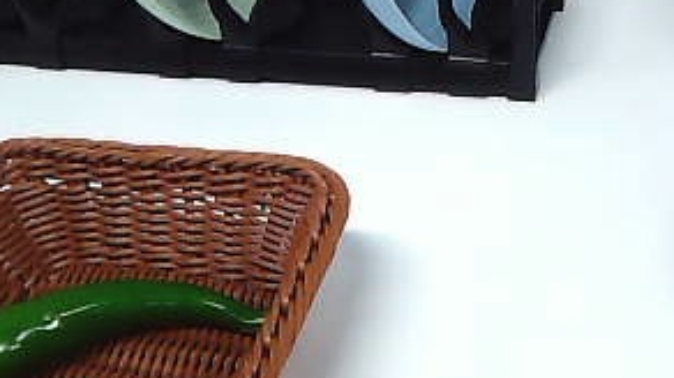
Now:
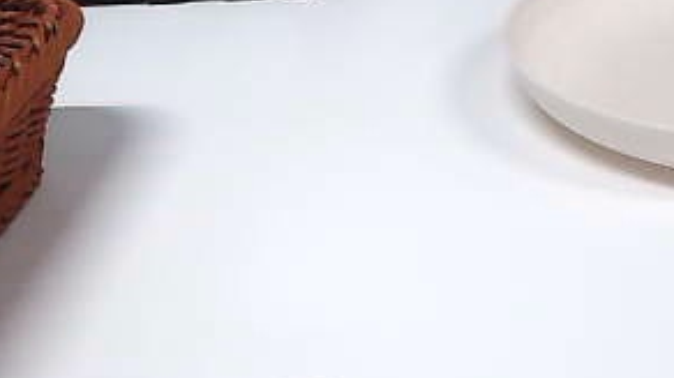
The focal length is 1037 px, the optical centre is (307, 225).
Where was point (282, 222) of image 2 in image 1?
out of view
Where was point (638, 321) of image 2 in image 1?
out of view
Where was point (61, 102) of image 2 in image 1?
hidden
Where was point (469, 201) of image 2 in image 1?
out of view
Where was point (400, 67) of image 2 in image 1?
[627, 216]
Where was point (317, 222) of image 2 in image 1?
out of view
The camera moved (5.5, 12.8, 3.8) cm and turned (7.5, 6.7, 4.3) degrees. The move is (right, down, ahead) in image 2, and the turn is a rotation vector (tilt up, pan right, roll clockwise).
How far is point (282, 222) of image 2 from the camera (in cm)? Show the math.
In image 1: out of view, so can't triangulate
Depth: about 38.4 cm
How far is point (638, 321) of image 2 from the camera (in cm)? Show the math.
In image 1: out of view, so can't triangulate
Depth: about 31.1 cm
